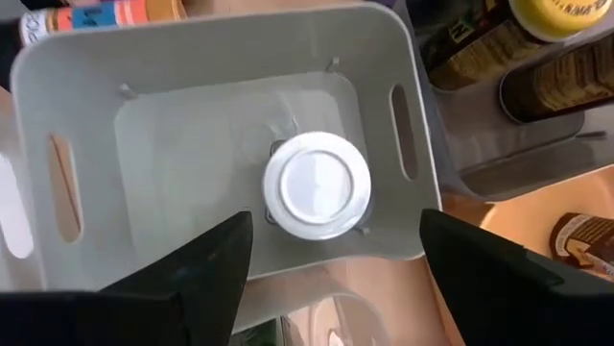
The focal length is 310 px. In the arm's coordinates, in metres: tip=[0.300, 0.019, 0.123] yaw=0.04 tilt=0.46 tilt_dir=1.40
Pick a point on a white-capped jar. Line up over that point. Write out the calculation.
White-capped jar: pixel (317, 187)
Where the gripper would land: (324, 221)
Offset right in the image: about -0.002 m
Offset up in the image: about 0.014 m
Image right, in the arm's axes = (cos(yaw), sin(yaw)) = (cos(0.04), sin(0.04)) = (0.999, 0.040)
Image up, in the arm's axes = (-sin(yaw), cos(yaw)) = (-0.040, 0.999)
Move = offset right * image right + offset up * image up = -0.002 * (0.999, 0.040) + 0.014 * (-0.040, 0.999) = (-0.003, 0.014) m
Target = tip + move = (0.300, 0.019) + (-0.003, 0.014) = (0.297, 0.033) m
Length of the move = sqrt((-0.003)^2 + 0.014^2) = 0.014 m
Already lined up (within 0.02 m)? 0.014 < 0.02, so yes
